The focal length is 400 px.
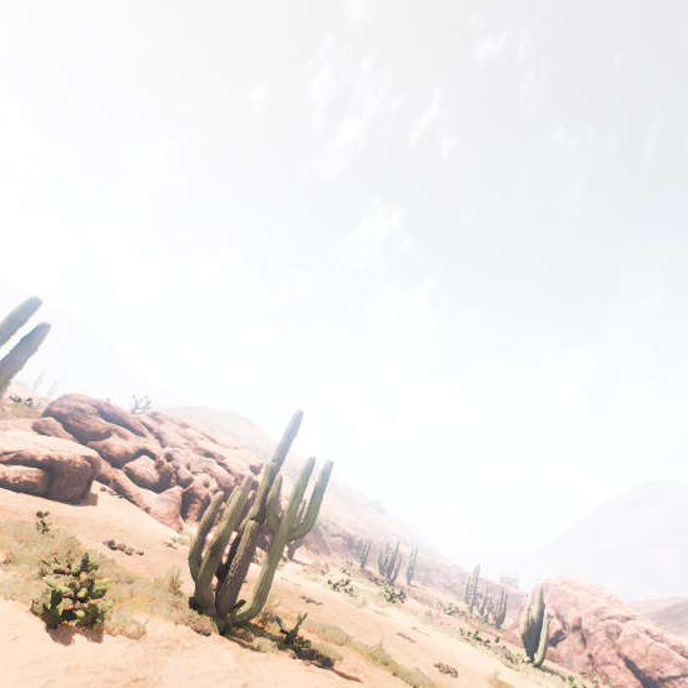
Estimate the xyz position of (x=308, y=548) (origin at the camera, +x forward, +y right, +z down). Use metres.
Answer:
(32.31, -2.78, 16.63)

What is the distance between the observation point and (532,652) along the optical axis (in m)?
15.6

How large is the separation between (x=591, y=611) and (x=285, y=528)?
25046 mm

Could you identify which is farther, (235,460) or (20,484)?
(235,460)

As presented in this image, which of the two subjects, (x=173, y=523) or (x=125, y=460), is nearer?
(x=173, y=523)

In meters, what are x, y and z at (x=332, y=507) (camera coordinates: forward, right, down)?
(72.00, -1.92, 29.69)

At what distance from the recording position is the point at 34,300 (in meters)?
6.95

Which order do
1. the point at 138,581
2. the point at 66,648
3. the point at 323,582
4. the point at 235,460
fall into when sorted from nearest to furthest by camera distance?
the point at 66,648
the point at 138,581
the point at 323,582
the point at 235,460

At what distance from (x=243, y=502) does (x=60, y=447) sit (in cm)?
961

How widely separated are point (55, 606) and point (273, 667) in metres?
3.02

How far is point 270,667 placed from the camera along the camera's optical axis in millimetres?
5665

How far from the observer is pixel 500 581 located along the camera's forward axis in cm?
7114

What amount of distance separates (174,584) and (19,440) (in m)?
8.84

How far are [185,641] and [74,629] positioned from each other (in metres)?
1.46

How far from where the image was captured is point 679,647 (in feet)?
64.3

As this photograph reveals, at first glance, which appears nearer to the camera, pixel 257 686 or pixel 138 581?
pixel 257 686

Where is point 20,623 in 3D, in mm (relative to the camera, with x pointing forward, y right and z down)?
(4237, -3308, 2892)

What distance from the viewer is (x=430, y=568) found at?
63688 millimetres

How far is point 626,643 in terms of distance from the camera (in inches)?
802

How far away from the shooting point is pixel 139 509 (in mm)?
15348

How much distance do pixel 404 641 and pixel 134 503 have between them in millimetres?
11018

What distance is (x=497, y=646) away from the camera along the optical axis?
15.3 m

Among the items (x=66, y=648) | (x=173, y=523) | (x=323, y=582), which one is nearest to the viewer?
(x=66, y=648)
